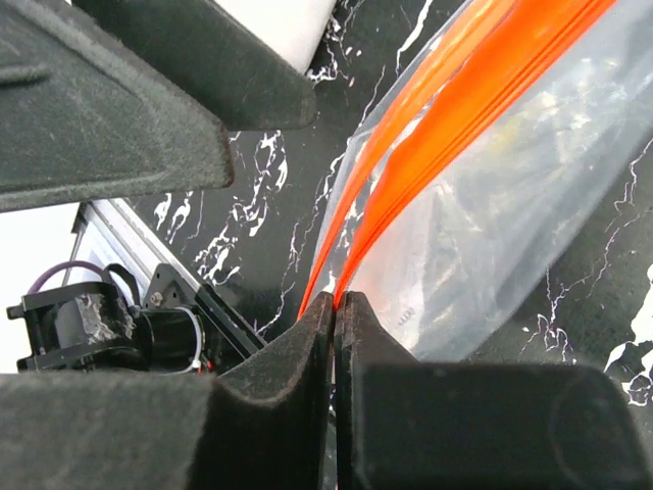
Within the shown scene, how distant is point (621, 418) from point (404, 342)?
0.29 metres

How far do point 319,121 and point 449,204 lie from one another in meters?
0.14

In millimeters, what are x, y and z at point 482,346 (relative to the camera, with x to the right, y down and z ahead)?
(99, 64, 272)

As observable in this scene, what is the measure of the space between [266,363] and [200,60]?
104 mm

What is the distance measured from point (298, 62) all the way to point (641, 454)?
0.39 m

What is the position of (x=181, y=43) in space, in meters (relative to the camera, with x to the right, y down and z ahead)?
(-0.046, -0.064, 0.144)

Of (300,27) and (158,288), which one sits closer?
(300,27)

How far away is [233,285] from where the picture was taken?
1.419ft

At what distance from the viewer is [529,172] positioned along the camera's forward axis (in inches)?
10.37

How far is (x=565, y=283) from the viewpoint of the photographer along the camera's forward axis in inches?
9.61

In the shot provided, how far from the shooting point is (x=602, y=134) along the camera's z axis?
9.39 inches

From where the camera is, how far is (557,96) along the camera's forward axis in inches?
10.00

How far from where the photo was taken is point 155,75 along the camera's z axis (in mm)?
81

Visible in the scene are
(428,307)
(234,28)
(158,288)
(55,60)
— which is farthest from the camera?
(158,288)

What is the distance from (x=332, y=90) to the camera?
0.37 metres

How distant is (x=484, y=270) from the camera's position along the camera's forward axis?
0.28 metres
